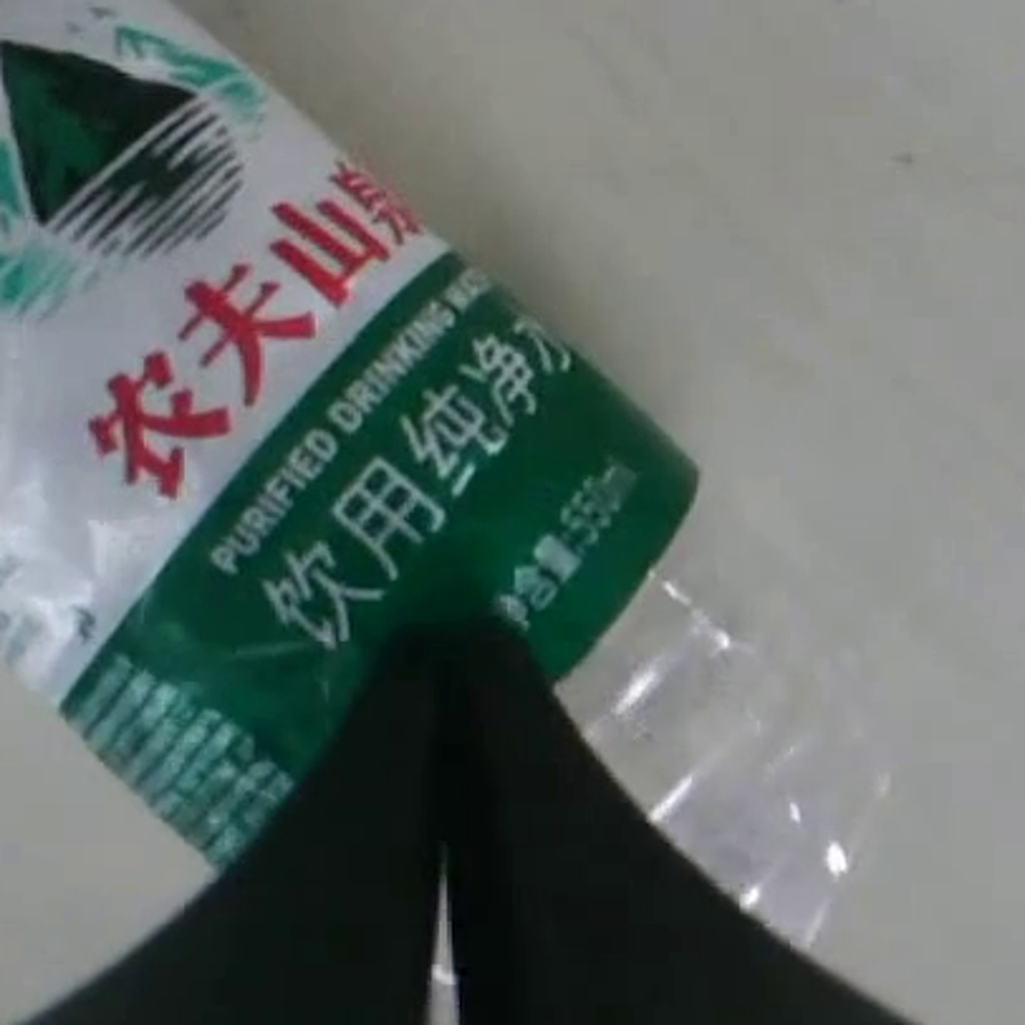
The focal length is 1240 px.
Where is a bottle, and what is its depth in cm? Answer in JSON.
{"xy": [122, 352], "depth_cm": 12.1}
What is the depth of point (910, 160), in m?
0.147
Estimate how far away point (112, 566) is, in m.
0.121
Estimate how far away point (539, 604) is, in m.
0.119
